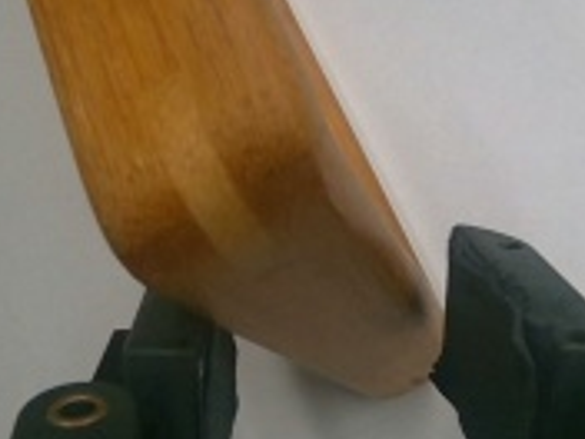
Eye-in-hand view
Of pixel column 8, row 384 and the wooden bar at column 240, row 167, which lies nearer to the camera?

the wooden bar at column 240, row 167

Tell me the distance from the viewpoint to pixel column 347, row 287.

around 80 millimeters

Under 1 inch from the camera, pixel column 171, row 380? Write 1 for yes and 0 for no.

0

